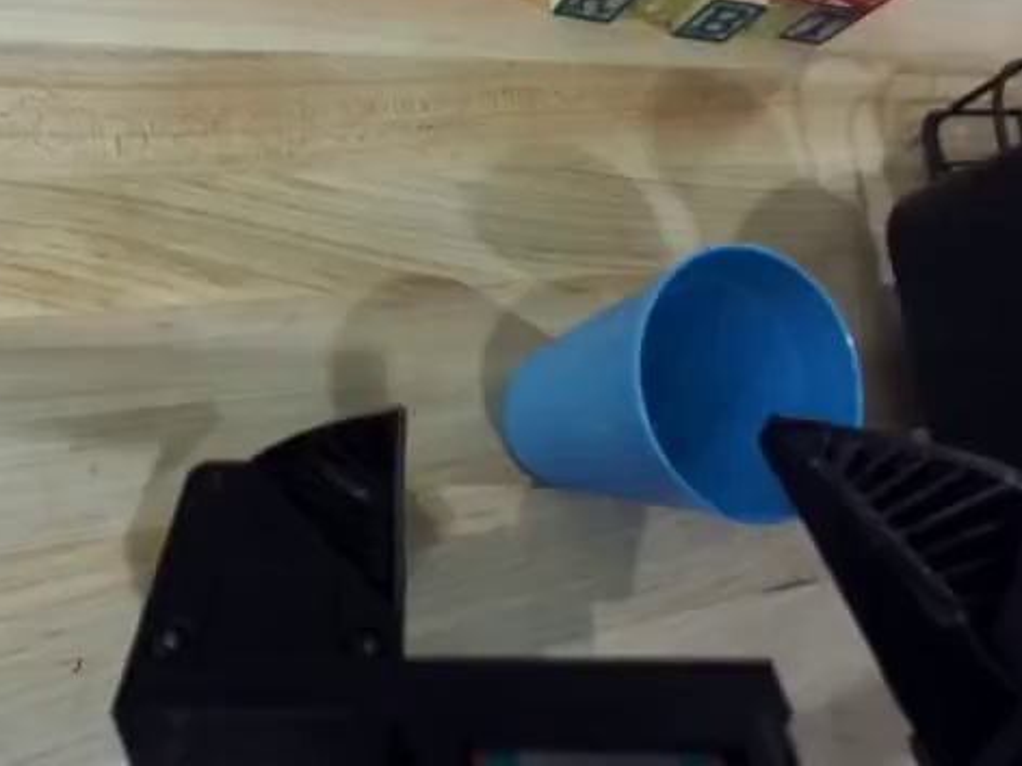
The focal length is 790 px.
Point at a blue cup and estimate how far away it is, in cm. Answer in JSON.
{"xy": [639, 401], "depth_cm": 19.8}
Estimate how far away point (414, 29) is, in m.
0.32
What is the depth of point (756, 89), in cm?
37.4
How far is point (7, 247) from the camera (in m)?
0.25
